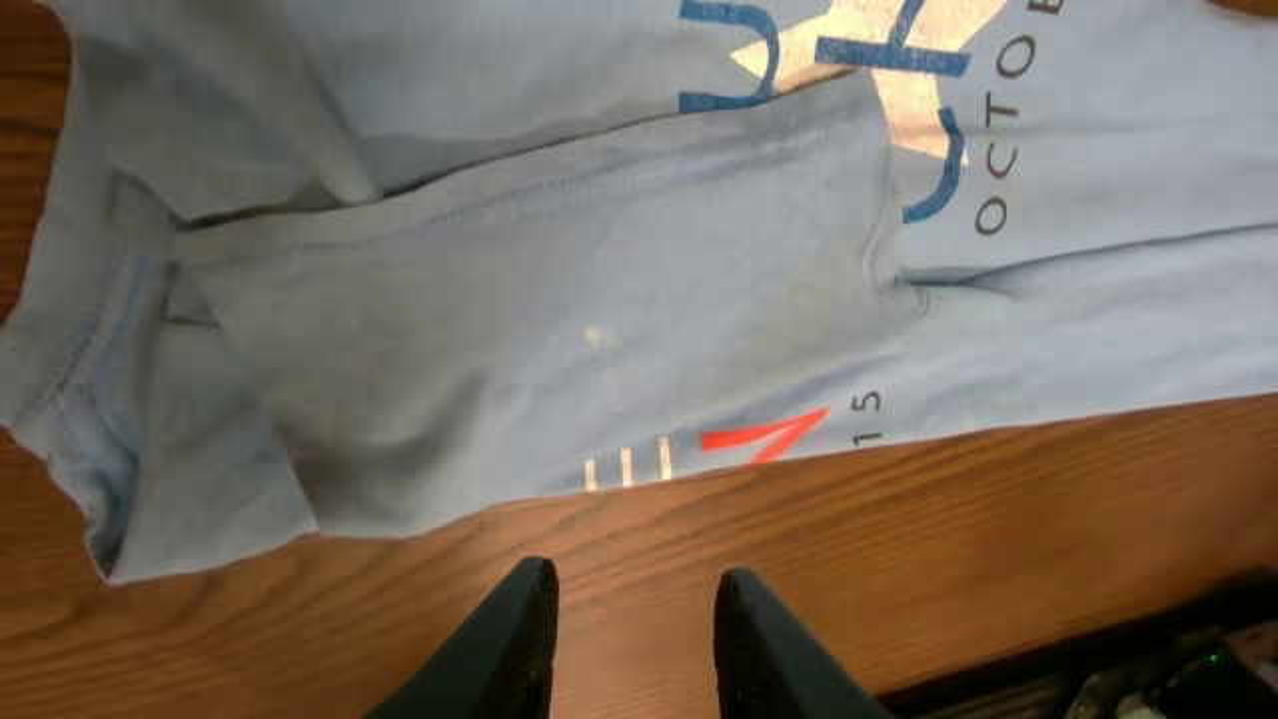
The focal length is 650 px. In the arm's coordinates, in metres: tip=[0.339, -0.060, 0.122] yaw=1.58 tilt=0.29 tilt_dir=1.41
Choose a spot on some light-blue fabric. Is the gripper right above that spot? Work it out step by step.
Light-blue fabric: at (442, 280)
Going straight down, the gripper lands at: (523, 272)
Offset right in the picture: about -0.025 m
Offset up in the picture: about -0.001 m
Picture right, in the arm's axes = (cos(yaw), sin(yaw)) = (cos(1.58), sin(1.58)) = (-0.009, 1.000)
Picture up, in the arm's axes = (-sin(yaw), cos(yaw)) = (-1.000, -0.009)
Move = offset right * picture right + offset up * picture up = -0.025 * (-0.009, 1.000) + (-0.001) * (-1.000, -0.009) = (0.001, -0.025) m
Target = tip + move = (0.339, -0.060) + (0.001, -0.025) = (0.340, -0.085) m
Distance to move = sqrt(0.001^2 + (-0.025)^2) = 0.025 m
Lined up (within 0.02 m)? 0.025 >= 0.02, so no
